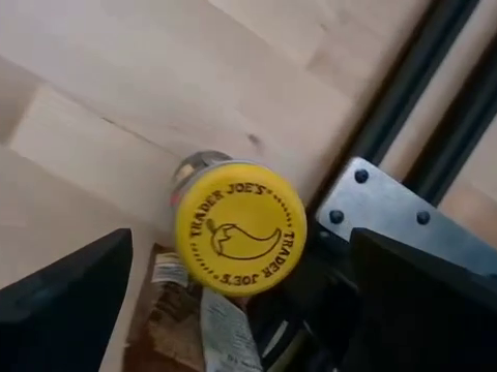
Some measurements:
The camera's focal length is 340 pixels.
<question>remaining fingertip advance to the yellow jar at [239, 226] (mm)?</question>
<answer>15mm ahead.</answer>
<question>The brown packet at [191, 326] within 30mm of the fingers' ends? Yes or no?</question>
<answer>No.</answer>
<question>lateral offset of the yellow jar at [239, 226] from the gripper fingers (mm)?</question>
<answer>Something like 2mm to the left.</answer>
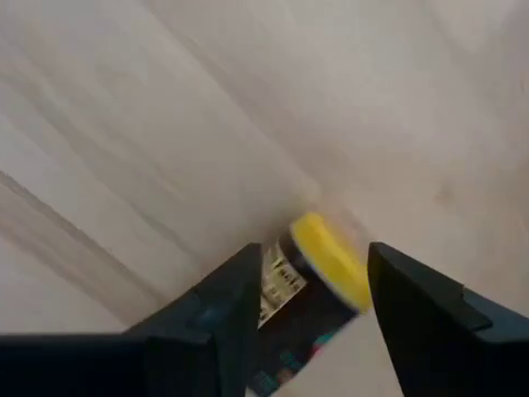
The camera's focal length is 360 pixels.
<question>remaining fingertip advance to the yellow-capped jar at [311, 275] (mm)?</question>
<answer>24mm ahead.</answer>
